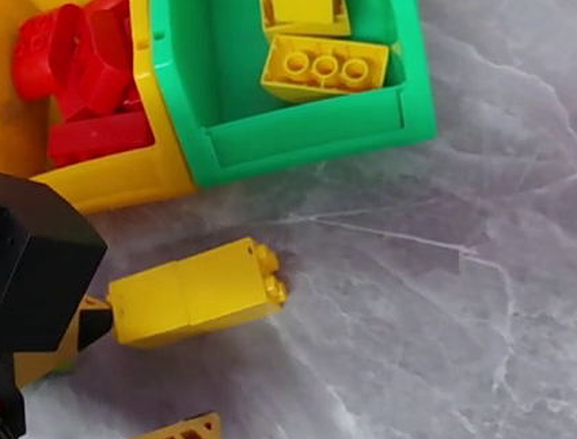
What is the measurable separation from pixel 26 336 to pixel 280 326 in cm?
14.8

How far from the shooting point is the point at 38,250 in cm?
14.3

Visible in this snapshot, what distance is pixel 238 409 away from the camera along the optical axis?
0.275 m

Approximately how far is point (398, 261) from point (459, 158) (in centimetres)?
6.2

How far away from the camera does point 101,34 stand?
29.7 centimetres

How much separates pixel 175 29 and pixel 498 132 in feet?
0.565

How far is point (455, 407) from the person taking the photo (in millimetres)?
253

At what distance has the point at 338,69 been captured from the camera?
0.293m

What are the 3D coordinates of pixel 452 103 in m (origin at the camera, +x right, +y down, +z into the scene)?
(0.089, -0.061, 0.296)

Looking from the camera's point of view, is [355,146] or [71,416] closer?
[355,146]

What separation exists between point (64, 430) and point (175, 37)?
221 mm

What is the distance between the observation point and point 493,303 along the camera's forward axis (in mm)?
262

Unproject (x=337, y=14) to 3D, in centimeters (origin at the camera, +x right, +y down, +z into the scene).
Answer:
(2.8, -10.8, 29.3)

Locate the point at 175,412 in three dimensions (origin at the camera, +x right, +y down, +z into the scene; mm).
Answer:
(-56, 100, 281)

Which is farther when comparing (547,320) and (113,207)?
(113,207)

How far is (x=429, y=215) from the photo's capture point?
282 mm

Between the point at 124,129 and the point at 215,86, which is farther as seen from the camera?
the point at 215,86

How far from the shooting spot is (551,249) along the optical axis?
262 millimetres

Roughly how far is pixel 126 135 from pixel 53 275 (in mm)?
158

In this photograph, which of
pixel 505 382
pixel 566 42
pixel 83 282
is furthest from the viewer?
pixel 566 42

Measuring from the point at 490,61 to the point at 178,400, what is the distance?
0.812 feet

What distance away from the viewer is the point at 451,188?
28.4 cm

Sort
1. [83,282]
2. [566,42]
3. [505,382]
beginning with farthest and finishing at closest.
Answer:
[566,42]
[505,382]
[83,282]
